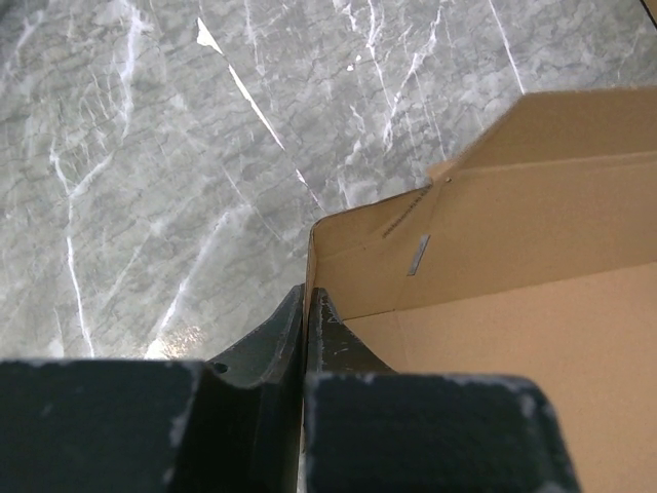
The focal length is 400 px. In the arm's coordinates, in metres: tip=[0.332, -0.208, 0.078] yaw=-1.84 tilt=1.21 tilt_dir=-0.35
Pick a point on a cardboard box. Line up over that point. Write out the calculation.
Cardboard box: pixel (514, 267)
Spot straight below the gripper: (292, 320)
Offset right in the image ~ 0.115 m
Offset up in the image ~ 0.030 m
Image right, in the arm's axes = (cos(yaw), sin(yaw)) = (cos(-1.84), sin(-1.84)) = (-0.266, -0.964)
Image up, in the arm's axes = (-sin(yaw), cos(yaw)) = (0.964, -0.266)
Move = offset right * image right + offset up * image up = 0.115 * (-0.266, -0.964) + 0.030 * (0.964, -0.266) = (-0.002, -0.119) m
Goal = tip + move = (0.332, -0.208) + (-0.002, -0.119) = (0.330, -0.327) m
Length of the move = sqrt((-0.002)**2 + (-0.119)**2) = 0.119 m
Lined up to begin with (within 0.02 m)? 0.119 >= 0.02, so no
